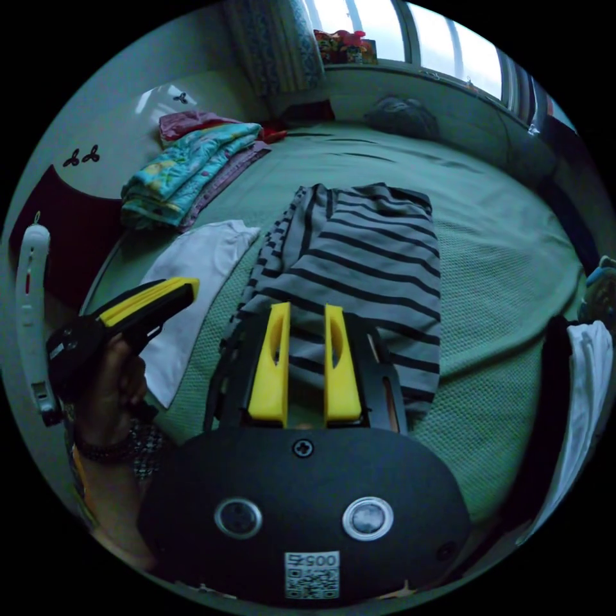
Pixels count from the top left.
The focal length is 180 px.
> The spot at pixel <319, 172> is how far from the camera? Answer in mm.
383 millimeters
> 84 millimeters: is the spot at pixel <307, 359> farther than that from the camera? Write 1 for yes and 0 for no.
1
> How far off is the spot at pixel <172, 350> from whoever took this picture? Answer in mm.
242 millimeters
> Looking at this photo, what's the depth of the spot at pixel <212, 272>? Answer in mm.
267 millimeters
